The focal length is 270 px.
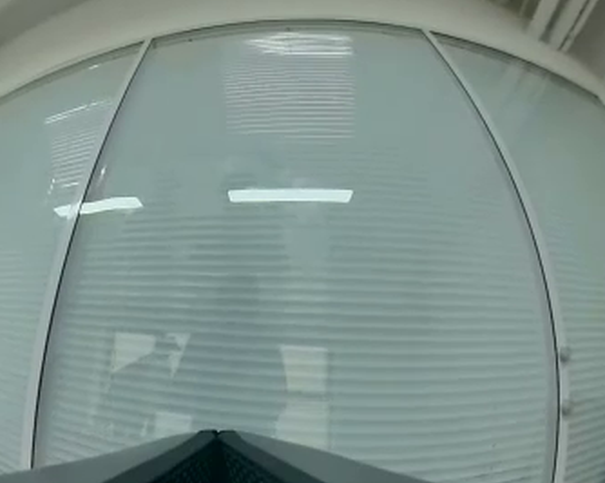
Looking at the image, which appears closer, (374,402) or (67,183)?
(374,402)

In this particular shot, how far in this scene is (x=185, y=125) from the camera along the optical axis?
0.664m

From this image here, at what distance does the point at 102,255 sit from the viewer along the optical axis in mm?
480

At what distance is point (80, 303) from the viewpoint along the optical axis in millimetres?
428

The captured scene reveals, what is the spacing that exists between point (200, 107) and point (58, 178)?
1.437ft

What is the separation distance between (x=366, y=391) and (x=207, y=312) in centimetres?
30.7

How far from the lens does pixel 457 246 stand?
561mm

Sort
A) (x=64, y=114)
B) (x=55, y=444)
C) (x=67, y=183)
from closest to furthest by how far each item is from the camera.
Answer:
(x=55, y=444) → (x=67, y=183) → (x=64, y=114)

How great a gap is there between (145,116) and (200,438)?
84.2 cm

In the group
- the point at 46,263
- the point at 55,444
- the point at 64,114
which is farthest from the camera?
the point at 64,114

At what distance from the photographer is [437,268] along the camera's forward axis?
1.750 feet

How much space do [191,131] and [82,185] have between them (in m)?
0.312

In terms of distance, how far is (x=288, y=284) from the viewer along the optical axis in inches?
19.24

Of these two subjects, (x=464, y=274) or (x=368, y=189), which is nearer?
(x=464, y=274)

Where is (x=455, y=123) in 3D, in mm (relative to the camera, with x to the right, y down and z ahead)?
(422, -325, 742)

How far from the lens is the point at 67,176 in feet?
1.883

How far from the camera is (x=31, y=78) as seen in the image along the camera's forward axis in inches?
33.92

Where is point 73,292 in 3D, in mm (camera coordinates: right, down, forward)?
(-471, 88, 436)

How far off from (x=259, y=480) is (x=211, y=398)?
392 millimetres

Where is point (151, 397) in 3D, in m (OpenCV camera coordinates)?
(-0.251, 0.265, 0.369)

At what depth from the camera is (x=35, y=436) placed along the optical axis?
0.278 m

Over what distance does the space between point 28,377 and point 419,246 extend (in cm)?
84.9

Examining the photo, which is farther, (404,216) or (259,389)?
(404,216)
